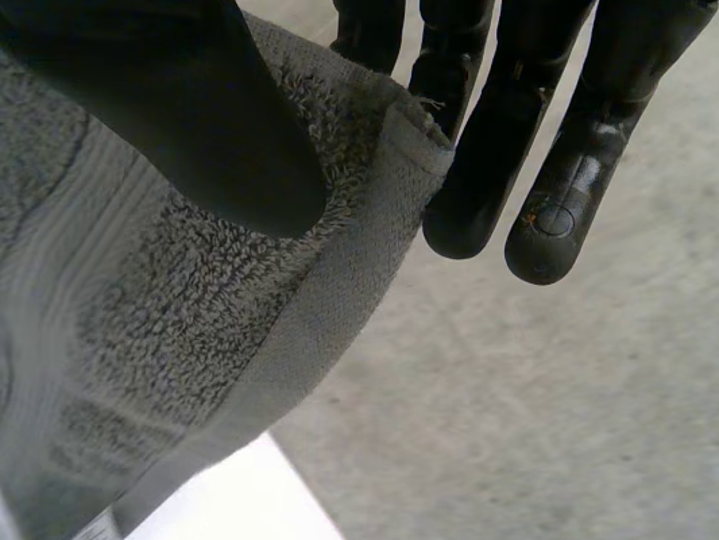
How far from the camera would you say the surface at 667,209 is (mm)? about 628 millimetres
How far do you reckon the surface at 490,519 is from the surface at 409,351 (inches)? about 10 inches
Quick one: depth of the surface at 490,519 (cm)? about 71 centimetres
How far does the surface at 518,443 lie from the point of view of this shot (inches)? about 27 inches
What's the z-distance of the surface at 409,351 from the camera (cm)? about 71 centimetres
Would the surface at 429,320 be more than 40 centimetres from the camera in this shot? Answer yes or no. yes
